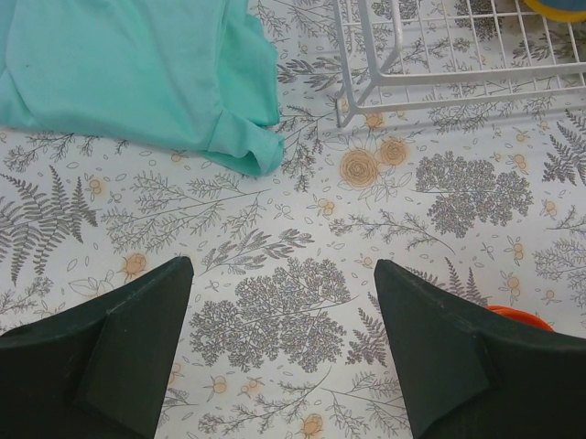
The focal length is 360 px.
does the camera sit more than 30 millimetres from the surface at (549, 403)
Yes.
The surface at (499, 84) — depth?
Approx. 389 millimetres.
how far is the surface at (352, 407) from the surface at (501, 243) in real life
Approx. 224 millimetres.
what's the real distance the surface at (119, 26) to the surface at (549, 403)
Approx. 394 millimetres.
